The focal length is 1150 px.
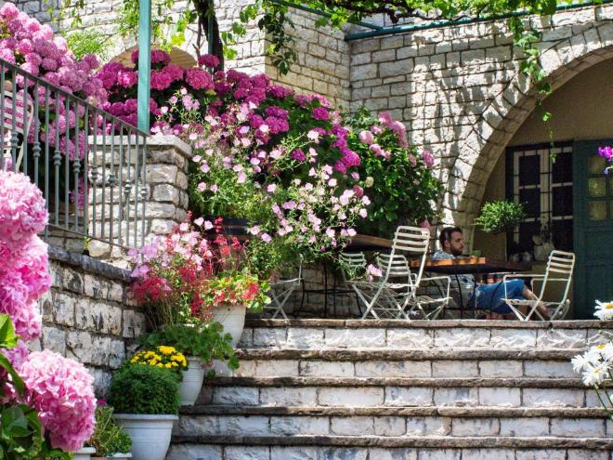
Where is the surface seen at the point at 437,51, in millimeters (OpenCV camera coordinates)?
(1268, -1722, 11138)

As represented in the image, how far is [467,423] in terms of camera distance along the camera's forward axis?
17.7 ft

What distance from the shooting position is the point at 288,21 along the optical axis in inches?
396

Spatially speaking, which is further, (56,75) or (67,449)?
(56,75)

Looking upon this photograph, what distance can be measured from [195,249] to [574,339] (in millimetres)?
2031

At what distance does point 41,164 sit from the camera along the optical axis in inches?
249

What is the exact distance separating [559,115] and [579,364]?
756cm

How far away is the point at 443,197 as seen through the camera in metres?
11.0

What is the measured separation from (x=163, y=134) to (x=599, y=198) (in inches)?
221

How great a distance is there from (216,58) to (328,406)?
4033mm

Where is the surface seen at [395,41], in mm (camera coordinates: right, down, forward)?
(872, -1855, 11335)

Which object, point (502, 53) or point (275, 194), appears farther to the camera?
point (502, 53)

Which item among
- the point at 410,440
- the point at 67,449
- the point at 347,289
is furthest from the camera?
the point at 347,289

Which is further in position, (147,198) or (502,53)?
(502,53)

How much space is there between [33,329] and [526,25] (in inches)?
350

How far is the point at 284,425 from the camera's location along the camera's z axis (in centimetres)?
557

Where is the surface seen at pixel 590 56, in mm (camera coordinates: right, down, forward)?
(2535, -1553, 10347)

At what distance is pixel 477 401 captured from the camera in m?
5.58

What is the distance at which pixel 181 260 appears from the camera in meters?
5.99

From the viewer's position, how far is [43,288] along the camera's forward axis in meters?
2.50

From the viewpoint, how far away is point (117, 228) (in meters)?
6.36

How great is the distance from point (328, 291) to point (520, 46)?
3588 mm

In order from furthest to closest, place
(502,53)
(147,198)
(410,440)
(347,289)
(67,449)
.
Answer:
(502,53) → (347,289) → (147,198) → (410,440) → (67,449)
